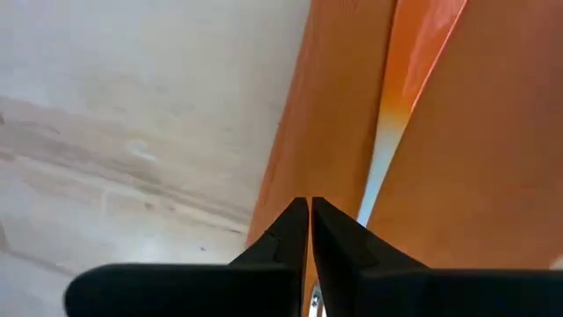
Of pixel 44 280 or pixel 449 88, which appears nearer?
pixel 449 88

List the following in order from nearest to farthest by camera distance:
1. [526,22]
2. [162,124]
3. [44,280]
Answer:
[526,22]
[162,124]
[44,280]

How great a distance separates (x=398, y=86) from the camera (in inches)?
4.04

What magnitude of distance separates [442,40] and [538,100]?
1.57 inches

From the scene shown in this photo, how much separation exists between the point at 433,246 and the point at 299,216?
80 millimetres

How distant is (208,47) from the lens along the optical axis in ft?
0.343

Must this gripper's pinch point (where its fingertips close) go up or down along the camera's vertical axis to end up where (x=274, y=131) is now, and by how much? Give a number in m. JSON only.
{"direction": "up", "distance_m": 0.031}

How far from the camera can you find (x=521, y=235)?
0.119 meters

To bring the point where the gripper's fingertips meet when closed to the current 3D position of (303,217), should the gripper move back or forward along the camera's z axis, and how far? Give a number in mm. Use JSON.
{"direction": "back", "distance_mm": 25}

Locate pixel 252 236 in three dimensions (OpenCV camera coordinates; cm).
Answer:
(-1.6, 3.8, 14.6)

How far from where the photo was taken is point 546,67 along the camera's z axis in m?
0.092

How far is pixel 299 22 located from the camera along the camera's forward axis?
97mm

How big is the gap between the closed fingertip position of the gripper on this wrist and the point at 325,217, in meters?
0.026

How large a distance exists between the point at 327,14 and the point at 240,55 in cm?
3.4

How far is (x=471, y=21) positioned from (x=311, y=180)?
0.261 ft

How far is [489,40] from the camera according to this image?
92 millimetres

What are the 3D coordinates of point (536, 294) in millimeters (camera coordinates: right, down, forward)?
(31, 16, 34)

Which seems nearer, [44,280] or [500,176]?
[500,176]

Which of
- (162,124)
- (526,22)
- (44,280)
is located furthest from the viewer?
(44,280)

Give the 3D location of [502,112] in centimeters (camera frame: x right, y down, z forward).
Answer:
(7.8, -1.8, 10.0)

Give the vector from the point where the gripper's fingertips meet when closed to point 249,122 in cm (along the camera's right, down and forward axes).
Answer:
(-2.4, -3.5, 0.8)

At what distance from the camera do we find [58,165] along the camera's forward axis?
0.141 meters

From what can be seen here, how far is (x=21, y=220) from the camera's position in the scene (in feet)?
0.533

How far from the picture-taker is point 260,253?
0.204 ft

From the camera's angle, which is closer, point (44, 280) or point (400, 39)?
point (400, 39)

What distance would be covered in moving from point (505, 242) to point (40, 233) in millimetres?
243

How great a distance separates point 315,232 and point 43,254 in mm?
183
